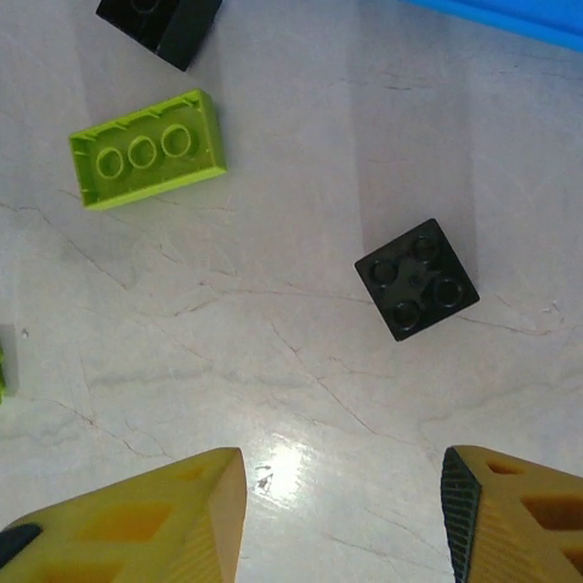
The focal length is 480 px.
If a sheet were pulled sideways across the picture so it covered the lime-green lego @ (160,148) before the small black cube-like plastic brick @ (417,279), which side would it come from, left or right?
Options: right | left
left
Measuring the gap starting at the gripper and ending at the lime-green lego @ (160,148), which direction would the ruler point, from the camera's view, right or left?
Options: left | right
left
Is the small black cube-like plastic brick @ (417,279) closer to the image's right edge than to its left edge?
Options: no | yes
yes
